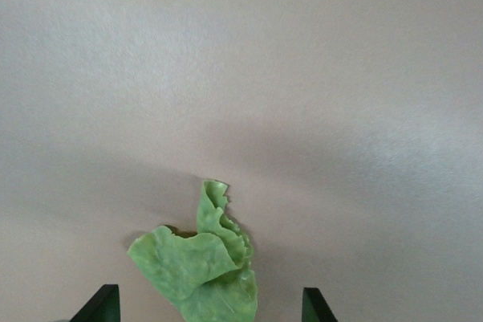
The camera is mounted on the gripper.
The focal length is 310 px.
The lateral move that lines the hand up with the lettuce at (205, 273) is 9 millimetres left.
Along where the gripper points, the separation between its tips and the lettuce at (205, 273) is 66 millimetres.
